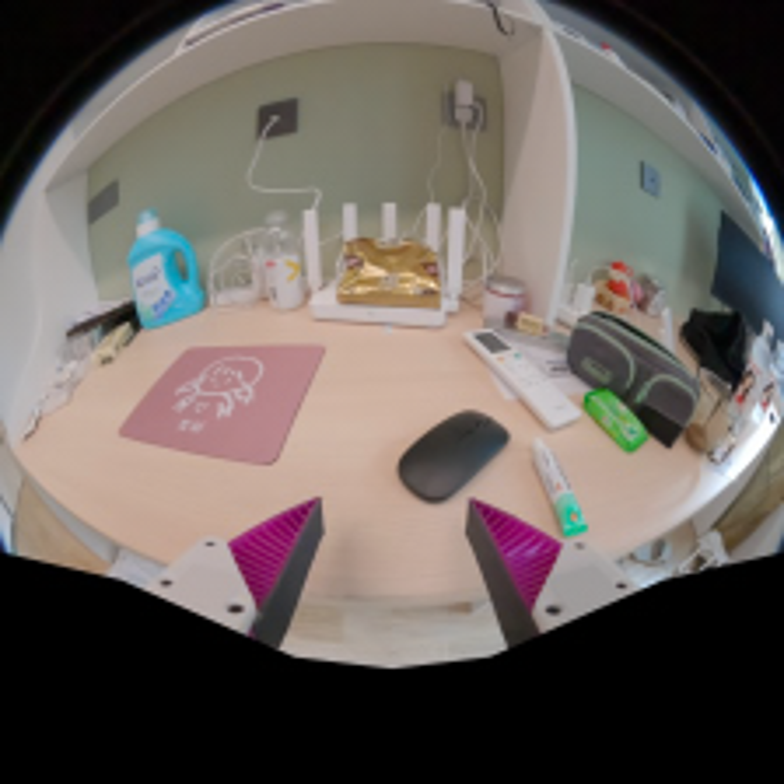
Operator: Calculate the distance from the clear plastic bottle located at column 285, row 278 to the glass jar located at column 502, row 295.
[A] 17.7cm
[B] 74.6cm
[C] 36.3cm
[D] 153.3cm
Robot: C
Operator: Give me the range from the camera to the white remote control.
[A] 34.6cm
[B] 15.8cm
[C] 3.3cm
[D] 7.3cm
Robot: A
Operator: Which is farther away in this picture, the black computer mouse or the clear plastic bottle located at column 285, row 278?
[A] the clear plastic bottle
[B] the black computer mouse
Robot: A
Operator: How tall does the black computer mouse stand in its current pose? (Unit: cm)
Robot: 2.3cm
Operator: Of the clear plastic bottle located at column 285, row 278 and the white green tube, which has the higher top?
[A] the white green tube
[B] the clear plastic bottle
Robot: B
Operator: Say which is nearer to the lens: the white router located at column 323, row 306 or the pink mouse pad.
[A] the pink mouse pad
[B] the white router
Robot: A
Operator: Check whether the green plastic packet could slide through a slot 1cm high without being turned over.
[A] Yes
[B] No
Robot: B
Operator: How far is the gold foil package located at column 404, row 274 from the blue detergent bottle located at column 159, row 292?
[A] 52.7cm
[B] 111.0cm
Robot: A
